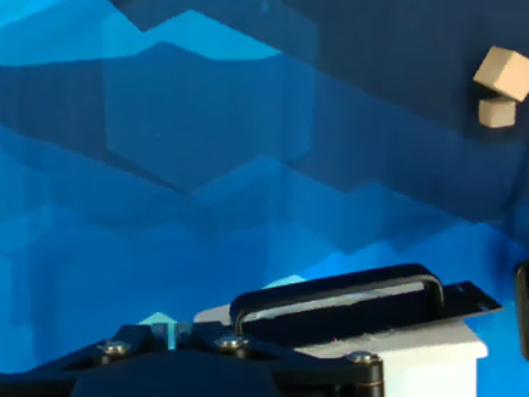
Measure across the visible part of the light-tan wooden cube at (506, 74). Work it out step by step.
Real span ≈ 3.2 cm
Edge pixels: (498, 93), (517, 54)
Span in pixels = √((517 − 498)² + (93 − 54)²) = 43 px
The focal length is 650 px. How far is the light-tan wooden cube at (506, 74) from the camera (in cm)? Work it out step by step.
Depth = focal length × real span / span in pixels = 650 × 3.2 / 43 = 48.4 cm
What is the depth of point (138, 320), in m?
0.572
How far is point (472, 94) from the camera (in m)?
0.540
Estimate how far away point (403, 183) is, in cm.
55.7
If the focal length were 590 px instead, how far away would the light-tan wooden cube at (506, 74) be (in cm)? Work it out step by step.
Depth = focal length × real span / span in pixels = 590 × 3.2 / 43 = 43.9 cm
